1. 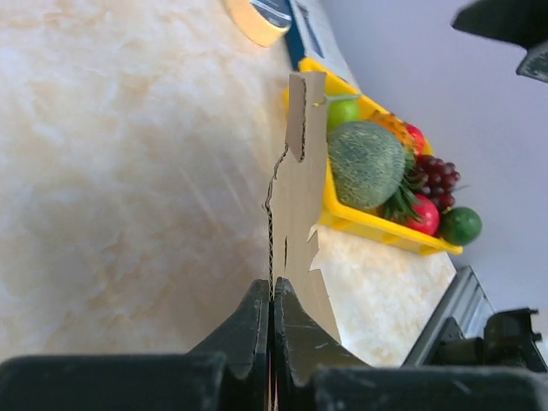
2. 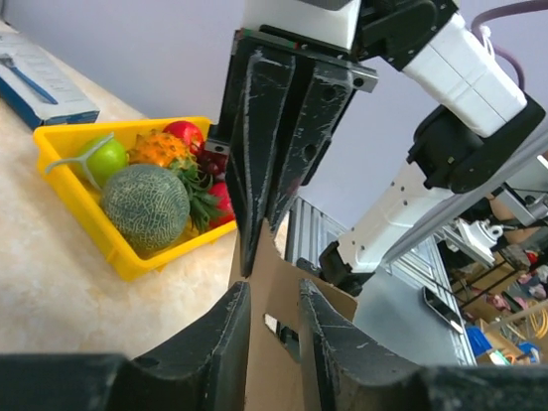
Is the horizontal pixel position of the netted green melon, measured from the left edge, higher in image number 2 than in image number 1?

No

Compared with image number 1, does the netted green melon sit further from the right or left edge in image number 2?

Right

